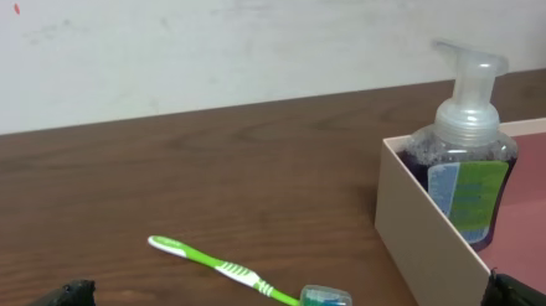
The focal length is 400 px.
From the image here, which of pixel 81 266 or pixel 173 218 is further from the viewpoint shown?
pixel 173 218

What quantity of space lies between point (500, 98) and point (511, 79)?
9.2 cm

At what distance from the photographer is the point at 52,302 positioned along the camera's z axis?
0.268 ft

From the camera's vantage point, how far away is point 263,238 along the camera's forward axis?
1.196 ft

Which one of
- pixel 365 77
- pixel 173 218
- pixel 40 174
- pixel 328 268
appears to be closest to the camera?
pixel 328 268

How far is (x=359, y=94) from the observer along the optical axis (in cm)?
64.1

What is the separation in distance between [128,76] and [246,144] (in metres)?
0.21

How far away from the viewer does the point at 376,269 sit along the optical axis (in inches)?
12.75

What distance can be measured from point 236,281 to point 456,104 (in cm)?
21.2

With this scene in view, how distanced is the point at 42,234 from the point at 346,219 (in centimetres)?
29.1

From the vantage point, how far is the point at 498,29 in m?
0.64

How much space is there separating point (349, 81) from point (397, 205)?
1.224ft

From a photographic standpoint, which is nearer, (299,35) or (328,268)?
(328,268)

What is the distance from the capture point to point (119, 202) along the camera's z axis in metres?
0.43

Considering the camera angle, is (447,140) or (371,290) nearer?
(447,140)

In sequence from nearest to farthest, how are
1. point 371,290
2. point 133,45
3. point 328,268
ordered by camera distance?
point 371,290 → point 328,268 → point 133,45

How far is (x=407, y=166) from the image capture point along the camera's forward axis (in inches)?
11.60

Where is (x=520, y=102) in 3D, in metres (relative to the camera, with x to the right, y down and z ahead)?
(0.366, -0.075, 0.584)

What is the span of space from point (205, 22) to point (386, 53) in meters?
0.28

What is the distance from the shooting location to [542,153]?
0.35m

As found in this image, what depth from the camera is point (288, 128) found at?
554mm

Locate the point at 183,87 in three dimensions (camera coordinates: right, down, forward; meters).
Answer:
(-0.133, -0.098, 0.602)

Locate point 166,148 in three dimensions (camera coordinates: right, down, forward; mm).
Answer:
(-137, -6, 525)
